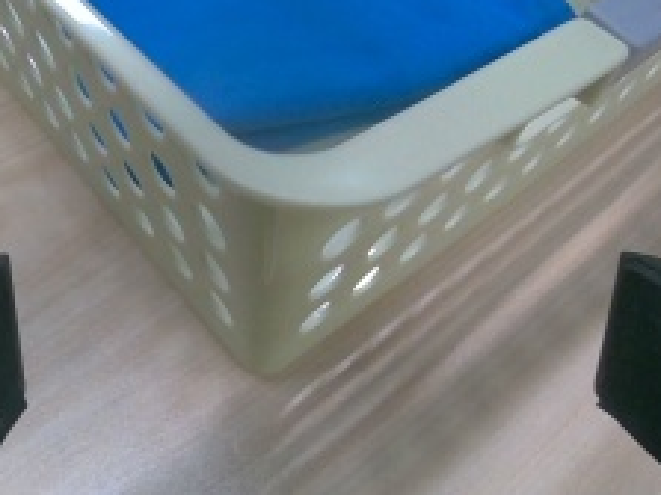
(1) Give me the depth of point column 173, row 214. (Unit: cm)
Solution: 12.6 cm
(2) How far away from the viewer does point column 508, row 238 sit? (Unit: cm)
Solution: 18.7 cm
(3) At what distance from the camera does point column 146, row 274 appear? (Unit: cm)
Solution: 16.5 cm
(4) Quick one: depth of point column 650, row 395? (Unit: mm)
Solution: 92 mm
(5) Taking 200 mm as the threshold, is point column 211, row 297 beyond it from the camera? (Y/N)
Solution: N
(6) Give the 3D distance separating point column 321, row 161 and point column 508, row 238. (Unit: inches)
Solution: 4.5 in
